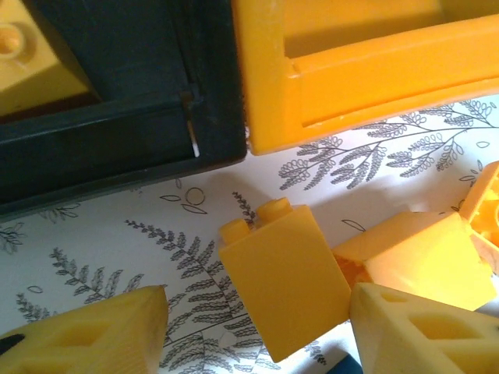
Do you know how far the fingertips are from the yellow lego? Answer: around 1.0 centimetres
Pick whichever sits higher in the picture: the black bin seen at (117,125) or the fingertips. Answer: the black bin seen at (117,125)
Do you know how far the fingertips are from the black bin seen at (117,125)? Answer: around 6.4 centimetres
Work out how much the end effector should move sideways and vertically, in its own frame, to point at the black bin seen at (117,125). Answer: 3.7 centimetres left, 5.2 centimetres up
